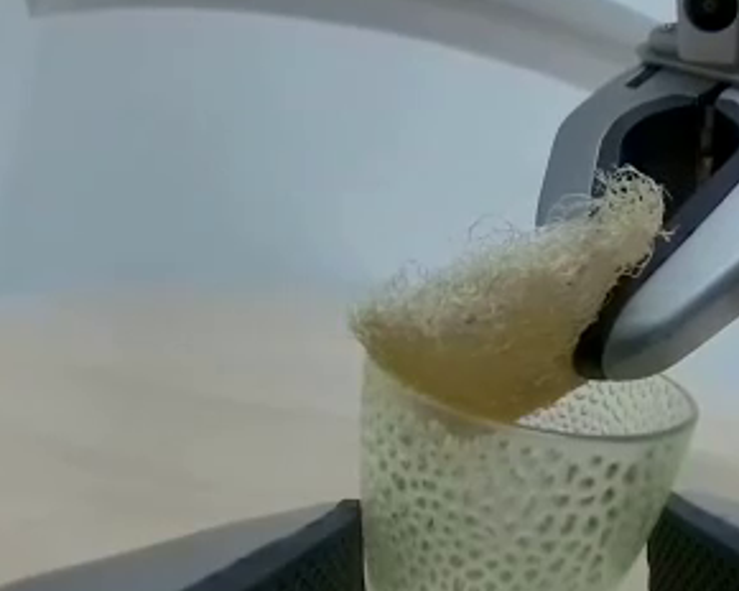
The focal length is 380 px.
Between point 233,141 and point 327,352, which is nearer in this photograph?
point 327,352

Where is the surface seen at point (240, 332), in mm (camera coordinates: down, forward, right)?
(37, 421, -135)

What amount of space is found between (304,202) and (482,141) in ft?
1.40

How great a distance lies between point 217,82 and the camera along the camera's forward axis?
0.91 metres

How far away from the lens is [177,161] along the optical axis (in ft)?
3.10

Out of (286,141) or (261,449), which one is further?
(286,141)

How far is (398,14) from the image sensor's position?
2.707 ft

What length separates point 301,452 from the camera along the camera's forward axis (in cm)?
23.1

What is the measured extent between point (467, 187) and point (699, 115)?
2.614 ft

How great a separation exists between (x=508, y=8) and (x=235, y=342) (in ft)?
3.08

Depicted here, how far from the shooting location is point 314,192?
2.955 feet

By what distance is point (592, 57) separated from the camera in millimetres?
753

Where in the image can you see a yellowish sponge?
(500,317)

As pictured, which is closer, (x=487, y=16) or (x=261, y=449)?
(x=261, y=449)

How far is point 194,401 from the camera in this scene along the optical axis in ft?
0.89

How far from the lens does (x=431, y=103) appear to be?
837 mm

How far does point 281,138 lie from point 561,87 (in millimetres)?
668

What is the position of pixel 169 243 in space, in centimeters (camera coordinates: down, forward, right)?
(-12.5, 97.0, -49.3)
